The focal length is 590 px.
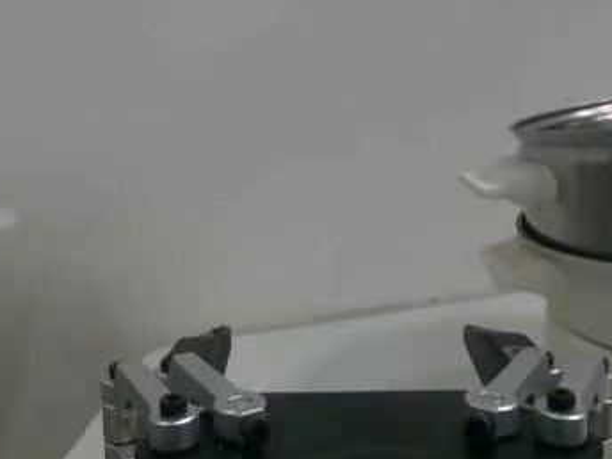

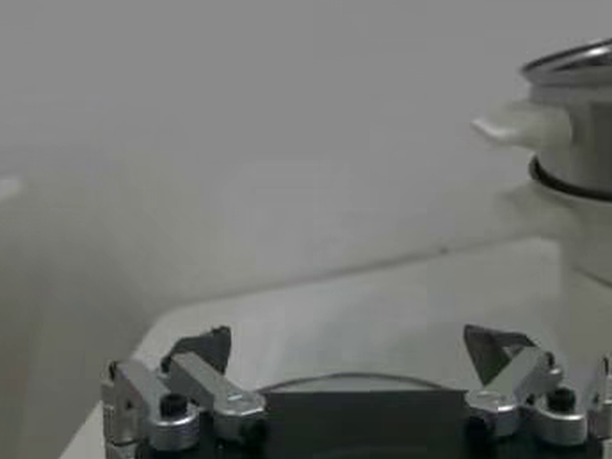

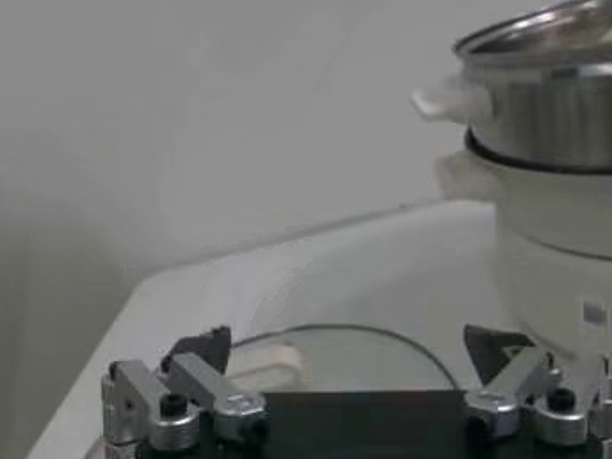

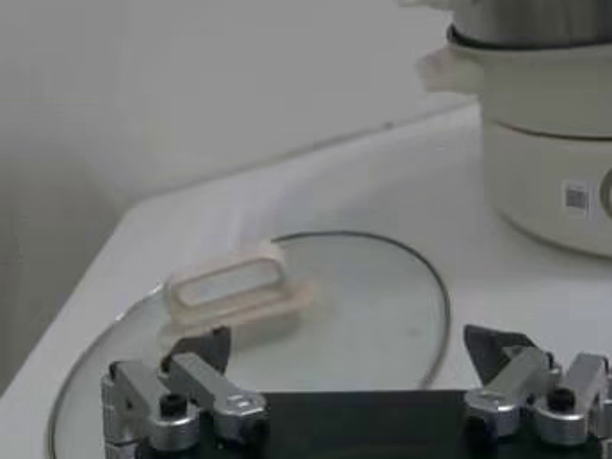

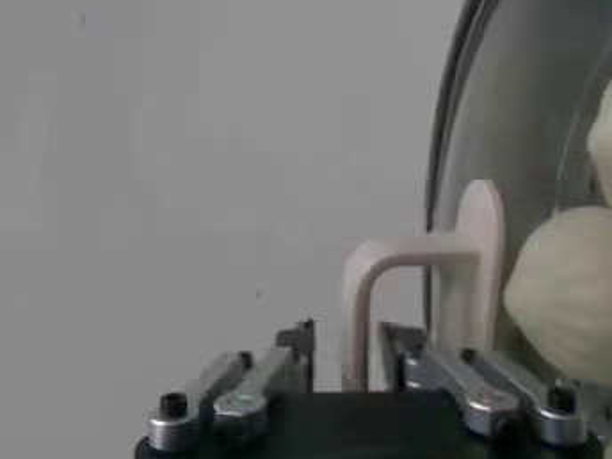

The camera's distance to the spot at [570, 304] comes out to 0.238 m.
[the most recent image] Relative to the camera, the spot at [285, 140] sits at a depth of 0.473 m.
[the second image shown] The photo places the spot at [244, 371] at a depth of 0.549 m.
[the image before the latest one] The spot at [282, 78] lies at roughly 0.720 m from the camera.
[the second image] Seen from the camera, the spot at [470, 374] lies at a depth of 0.455 m.
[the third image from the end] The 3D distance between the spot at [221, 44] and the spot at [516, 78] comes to 0.432 m.
